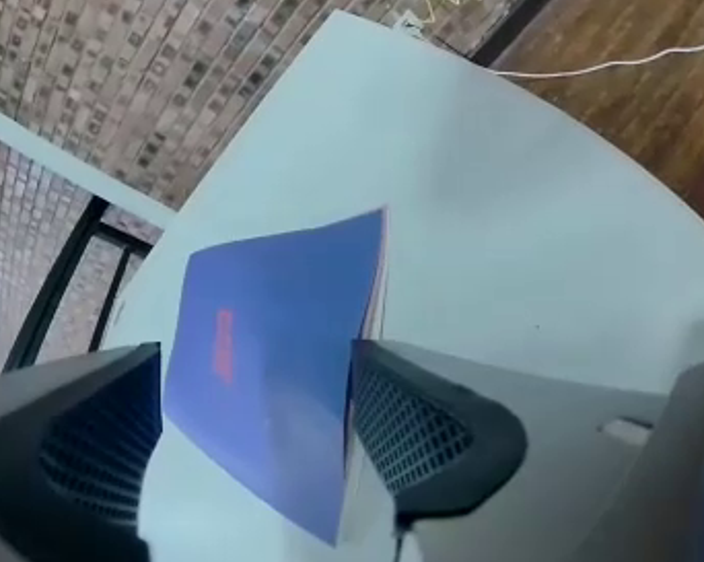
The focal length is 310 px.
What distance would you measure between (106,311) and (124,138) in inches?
26.52

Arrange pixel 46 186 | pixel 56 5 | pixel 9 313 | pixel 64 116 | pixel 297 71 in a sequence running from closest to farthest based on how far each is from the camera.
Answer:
pixel 297 71 → pixel 56 5 → pixel 64 116 → pixel 46 186 → pixel 9 313

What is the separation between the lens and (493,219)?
121 millimetres

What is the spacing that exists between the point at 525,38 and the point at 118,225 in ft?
6.336

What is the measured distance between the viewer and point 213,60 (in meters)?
0.775

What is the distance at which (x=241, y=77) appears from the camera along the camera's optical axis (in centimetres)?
85.2

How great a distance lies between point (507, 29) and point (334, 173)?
49.14 inches

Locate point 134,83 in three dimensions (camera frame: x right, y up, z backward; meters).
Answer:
(-0.723, 0.657, -0.738)

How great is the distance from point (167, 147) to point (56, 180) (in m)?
0.594

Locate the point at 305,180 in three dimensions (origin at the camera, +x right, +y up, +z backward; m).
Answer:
(-0.033, 0.075, -0.224)

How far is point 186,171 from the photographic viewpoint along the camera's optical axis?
1080mm

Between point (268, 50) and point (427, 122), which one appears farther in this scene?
point (268, 50)

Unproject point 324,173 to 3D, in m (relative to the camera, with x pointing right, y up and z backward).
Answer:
(-0.018, 0.074, -0.210)

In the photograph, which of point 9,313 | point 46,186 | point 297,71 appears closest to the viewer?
point 297,71

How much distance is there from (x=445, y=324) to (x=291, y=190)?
0.534ft

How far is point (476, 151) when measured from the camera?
0.437 ft

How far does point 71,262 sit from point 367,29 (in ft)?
3.850

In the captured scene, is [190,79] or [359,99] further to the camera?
[190,79]

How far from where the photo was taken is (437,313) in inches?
4.90

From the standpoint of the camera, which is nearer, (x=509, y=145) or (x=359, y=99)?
(x=509, y=145)

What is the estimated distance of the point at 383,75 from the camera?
0.648 feet

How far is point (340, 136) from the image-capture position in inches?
8.30

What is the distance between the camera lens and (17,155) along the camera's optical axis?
0.756m
